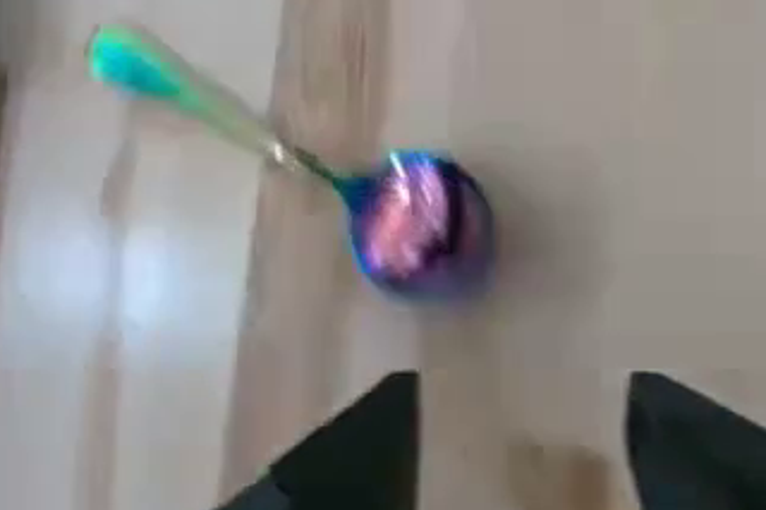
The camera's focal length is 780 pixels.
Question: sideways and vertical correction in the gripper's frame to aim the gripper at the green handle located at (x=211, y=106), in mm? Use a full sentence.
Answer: The alignment correction needed for the green handle located at (x=211, y=106) in the end effector's frame is 72 mm to the left and 27 mm up.

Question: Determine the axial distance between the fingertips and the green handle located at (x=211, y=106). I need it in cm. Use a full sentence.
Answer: For the fingertips to be even with the green handle located at (x=211, y=106), the arm must advance 10.2 cm.

